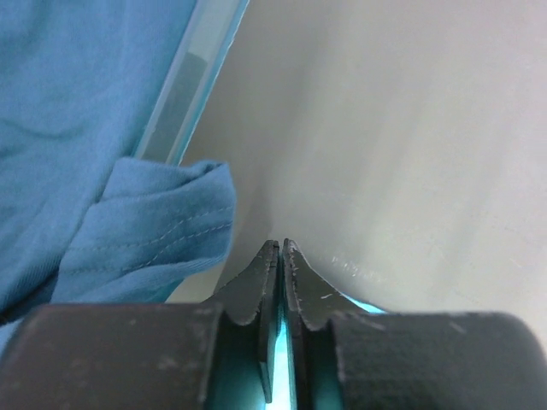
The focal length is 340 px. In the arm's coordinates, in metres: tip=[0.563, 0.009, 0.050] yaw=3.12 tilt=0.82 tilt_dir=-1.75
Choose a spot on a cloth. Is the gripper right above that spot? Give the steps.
Cloth: at (99, 226)
Where the gripper would land: (273, 240)
Offset right in the image ≈ -0.054 m
Offset up in the image ≈ 0.018 m
Image right, in the arm's axes = (cos(yaw), sin(yaw)) = (cos(3.12), sin(3.12)) = (-1.000, 0.022)
Image up, in the arm's axes = (-sin(yaw), cos(yaw)) = (-0.022, -1.000)
Move = offset right * image right + offset up * image up = -0.054 * (-1.000, 0.022) + 0.018 * (-0.022, -1.000) = (0.054, -0.019) m
Target = tip + move = (0.563, 0.009) + (0.054, -0.019) = (0.617, -0.010) m
Distance to move = sqrt(0.054^2 + (-0.019)^2) = 0.057 m
Lined up (within 0.02 m)? 0.057 >= 0.02, so no
